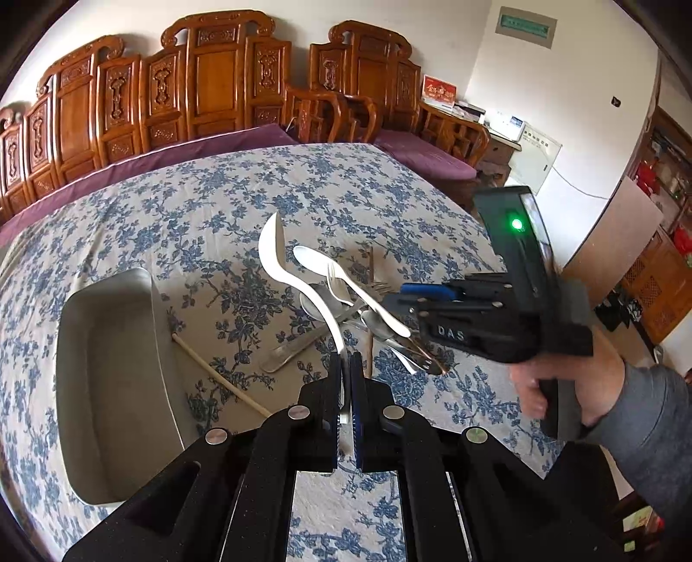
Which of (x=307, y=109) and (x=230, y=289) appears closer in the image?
(x=230, y=289)

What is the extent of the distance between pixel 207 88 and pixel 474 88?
5.843 feet

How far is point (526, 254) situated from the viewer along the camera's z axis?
0.398 feet

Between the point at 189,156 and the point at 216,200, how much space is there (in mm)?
604

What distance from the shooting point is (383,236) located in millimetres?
389

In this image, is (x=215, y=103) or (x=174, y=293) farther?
(x=215, y=103)

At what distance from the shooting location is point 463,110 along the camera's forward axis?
4.392 feet

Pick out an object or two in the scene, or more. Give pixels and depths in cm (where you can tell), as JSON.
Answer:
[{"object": "single pale chopstick", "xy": [216, 374], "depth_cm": 20.8}, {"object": "white plastic spoon", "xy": [277, 255]}, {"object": "metal tray", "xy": [113, 381]}]

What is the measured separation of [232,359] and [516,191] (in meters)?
0.255

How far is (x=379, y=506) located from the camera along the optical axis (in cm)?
16.2

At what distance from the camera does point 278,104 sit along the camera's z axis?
980 millimetres

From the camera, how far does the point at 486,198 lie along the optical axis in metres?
0.127

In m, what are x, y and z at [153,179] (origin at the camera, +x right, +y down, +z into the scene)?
(-0.409, -0.244, 0.417)

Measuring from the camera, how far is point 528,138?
119.8 cm

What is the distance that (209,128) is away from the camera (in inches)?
35.28

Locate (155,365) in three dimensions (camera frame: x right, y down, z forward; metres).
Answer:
(-0.181, 0.068, 0.200)

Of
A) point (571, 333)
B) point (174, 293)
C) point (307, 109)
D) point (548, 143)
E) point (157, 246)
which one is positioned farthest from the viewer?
point (548, 143)

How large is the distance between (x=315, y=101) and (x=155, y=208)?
701 millimetres
